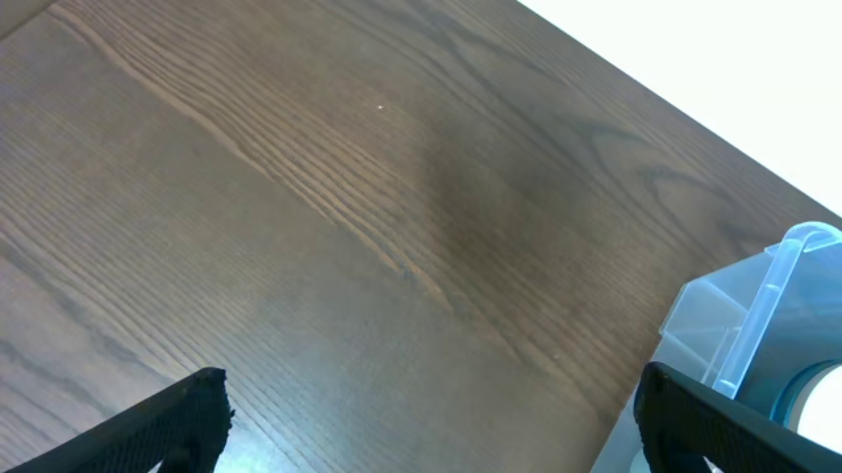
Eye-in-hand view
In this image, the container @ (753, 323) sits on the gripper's right.
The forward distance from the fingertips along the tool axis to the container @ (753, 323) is 16.4 centimeters.
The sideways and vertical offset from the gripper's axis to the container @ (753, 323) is 22.6 centimeters to the right and 10.8 centimeters down.
